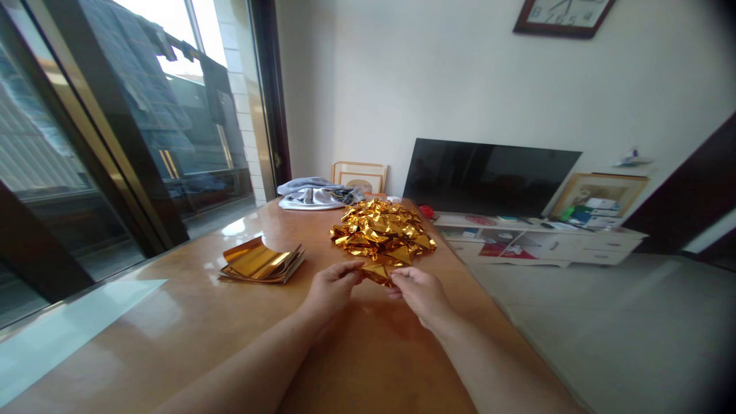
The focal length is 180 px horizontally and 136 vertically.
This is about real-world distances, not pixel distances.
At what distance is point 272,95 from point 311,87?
41.5 centimetres

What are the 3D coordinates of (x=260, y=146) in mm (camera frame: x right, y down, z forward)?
(-754, -605, 1269)

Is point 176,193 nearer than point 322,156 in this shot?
Yes

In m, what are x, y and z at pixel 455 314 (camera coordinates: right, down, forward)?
(0.122, 0.193, 0.261)

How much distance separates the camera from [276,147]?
1.290 m

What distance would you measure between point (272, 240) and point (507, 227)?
2.100 m

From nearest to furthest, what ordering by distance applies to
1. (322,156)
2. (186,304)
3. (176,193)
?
(186,304)
(176,193)
(322,156)

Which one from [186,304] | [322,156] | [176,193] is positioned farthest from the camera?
[322,156]

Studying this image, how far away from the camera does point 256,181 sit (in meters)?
1.487

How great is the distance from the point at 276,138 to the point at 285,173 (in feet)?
1.093

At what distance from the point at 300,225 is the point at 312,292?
1.404m

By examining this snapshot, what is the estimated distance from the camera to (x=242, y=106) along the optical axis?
1177mm

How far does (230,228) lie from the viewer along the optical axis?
2.615 m

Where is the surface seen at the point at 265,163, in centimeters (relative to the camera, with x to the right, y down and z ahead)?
(-77.2, -47.8, 135.4)

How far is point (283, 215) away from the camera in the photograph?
5.175 feet

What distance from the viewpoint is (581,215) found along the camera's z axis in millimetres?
1725

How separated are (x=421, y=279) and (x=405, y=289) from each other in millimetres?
37

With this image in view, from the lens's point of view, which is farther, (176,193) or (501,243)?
(501,243)

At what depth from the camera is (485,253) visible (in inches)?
63.87

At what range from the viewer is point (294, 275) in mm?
447

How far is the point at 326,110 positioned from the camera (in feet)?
4.904

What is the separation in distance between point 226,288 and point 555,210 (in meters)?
2.534
